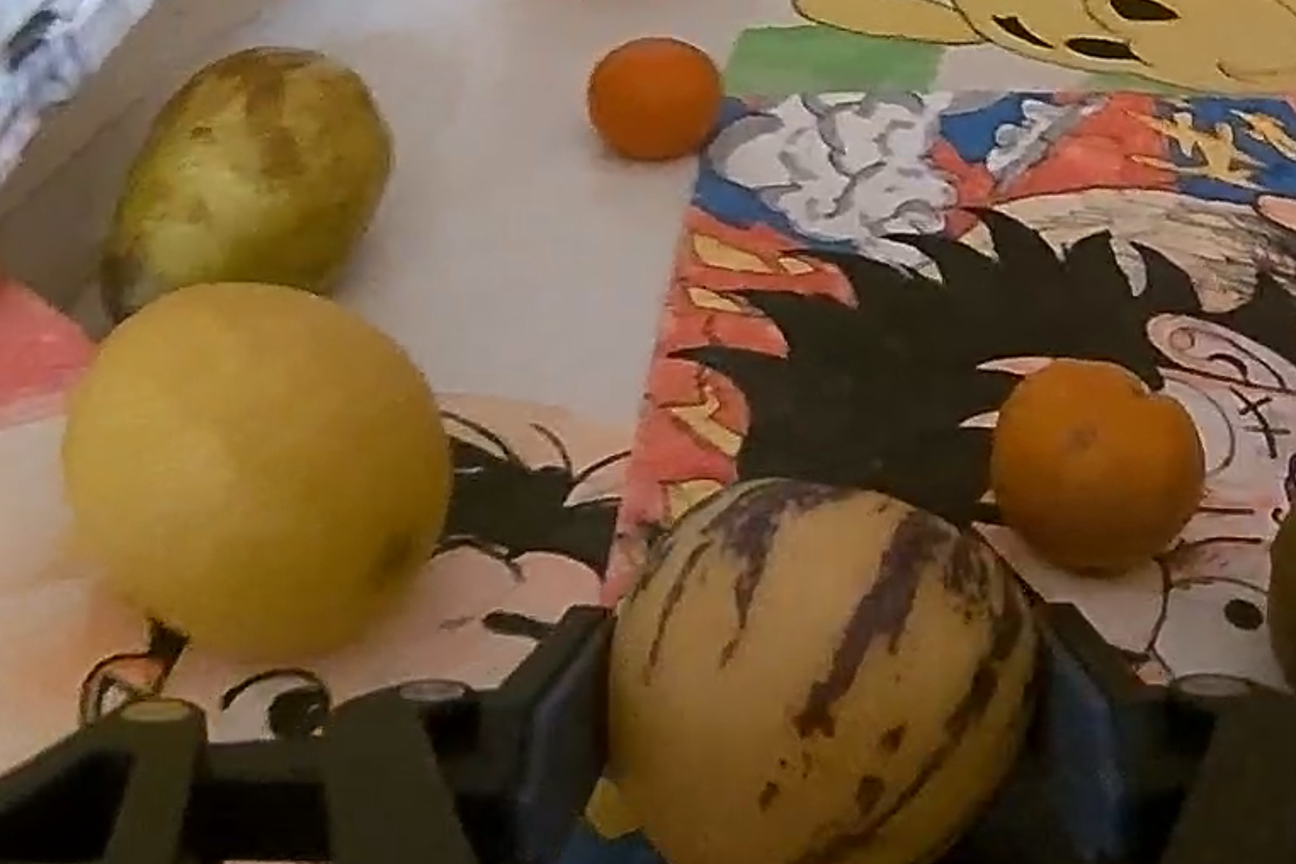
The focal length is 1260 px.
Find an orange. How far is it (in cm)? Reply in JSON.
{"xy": [1094, 463], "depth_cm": 19.7}
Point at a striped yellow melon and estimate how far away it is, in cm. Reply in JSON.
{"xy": [822, 706], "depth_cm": 12.1}
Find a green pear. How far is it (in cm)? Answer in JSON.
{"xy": [249, 179], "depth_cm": 22.1}
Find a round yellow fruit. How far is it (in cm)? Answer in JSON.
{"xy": [257, 468], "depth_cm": 15.7}
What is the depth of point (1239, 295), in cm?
28.4
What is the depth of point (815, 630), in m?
0.12
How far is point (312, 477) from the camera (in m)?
0.16
